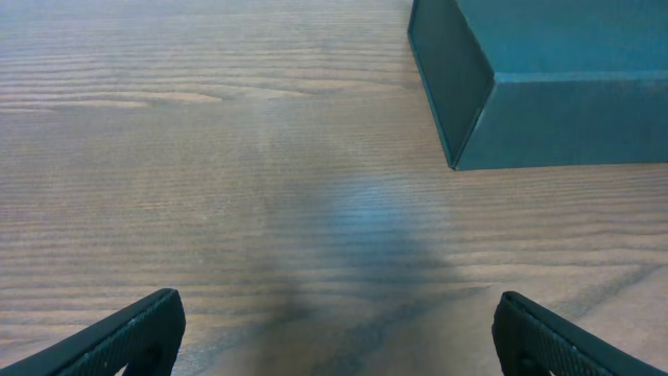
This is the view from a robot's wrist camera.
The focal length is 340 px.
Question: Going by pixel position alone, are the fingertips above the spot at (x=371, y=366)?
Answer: Yes.

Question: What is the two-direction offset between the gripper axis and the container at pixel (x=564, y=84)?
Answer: The sideways and vertical offset from the gripper's axis to the container at pixel (x=564, y=84) is 12.8 cm right and 4.2 cm up.

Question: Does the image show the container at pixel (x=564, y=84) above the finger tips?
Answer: Yes.

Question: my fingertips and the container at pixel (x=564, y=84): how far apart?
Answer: The gap between the jaw tips and the container at pixel (x=564, y=84) is about 18.3 cm.

